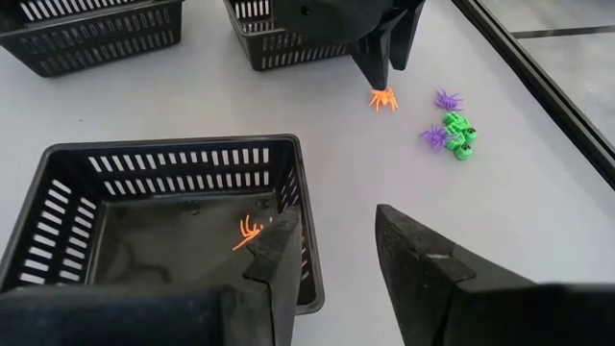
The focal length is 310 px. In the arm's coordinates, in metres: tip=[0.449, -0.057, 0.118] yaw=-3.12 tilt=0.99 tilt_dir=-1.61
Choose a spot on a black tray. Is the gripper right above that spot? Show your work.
Black tray: pixel (58, 202)
Where the gripper would land: (314, 279)
Offset right in the picture: about -0.151 m
Offset up in the picture: about 0.042 m
Picture right, in the arm's axes = (cos(yaw), sin(yaw)) = (cos(-3.12), sin(-3.12)) = (-1.000, -0.022)
Picture up, in the arm's axes = (-sin(yaw), cos(yaw)) = (0.022, -1.000)
Move = offset right * picture right + offset up * picture up = -0.151 * (-1.000, -0.022) + 0.042 * (0.022, -1.000) = (0.152, -0.039) m
New position = tip + move = (0.449, -0.057) + (0.152, -0.039) = (0.601, -0.096) m
Distance to move = sqrt(0.152^2 + (-0.039)^2) = 0.157 m
Lined up (within 0.02 m)? 0.157 >= 0.02, so no
